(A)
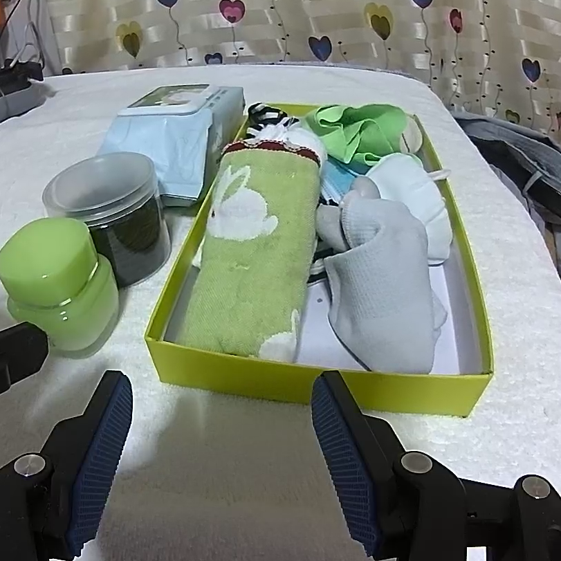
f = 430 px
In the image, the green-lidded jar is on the left.
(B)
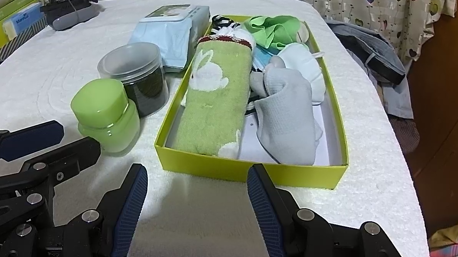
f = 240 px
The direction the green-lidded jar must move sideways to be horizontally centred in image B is right.
